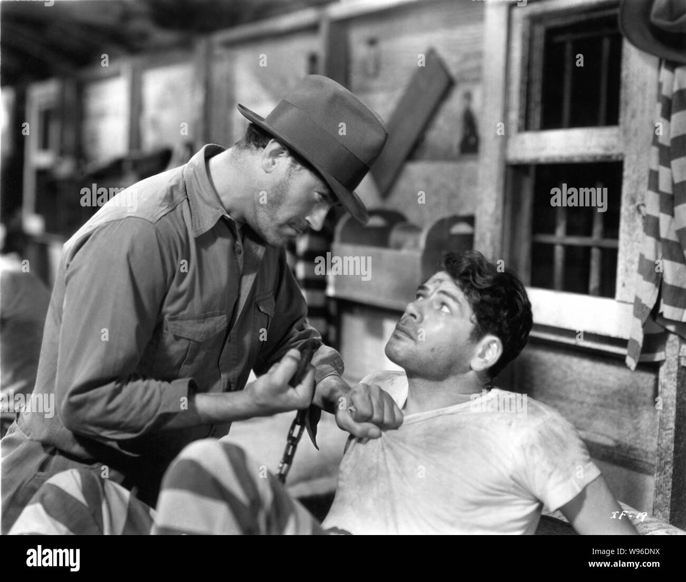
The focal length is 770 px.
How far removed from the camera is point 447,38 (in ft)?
13.7

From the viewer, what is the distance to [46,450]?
2.14 m

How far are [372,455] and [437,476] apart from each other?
8.5 inches

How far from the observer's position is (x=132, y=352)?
1922 millimetres

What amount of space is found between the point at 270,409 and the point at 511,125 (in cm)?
203

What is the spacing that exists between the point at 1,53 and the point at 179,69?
3.33m

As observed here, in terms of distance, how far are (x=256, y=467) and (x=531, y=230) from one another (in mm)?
2115

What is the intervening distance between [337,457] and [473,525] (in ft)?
7.20

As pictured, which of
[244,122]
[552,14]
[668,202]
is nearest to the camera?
[668,202]

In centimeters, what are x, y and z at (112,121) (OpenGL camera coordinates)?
(-238, 175, -795)

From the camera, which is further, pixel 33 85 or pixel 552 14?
pixel 33 85

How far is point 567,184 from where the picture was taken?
3412mm

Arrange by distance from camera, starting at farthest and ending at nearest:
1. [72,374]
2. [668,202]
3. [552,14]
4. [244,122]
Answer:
[244,122] → [552,14] → [668,202] → [72,374]

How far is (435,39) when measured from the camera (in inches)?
168

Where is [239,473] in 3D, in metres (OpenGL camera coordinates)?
(-0.24, -0.42, -1.79)

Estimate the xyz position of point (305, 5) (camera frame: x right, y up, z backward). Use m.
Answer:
(-0.24, 1.87, -5.05)

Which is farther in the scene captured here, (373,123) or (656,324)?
(656,324)

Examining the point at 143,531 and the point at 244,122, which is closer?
the point at 143,531

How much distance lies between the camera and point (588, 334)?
10.3 feet

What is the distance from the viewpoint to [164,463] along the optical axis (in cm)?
225

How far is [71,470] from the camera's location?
2.03 m

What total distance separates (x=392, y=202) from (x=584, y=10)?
1706 millimetres

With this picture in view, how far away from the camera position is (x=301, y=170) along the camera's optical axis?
215cm
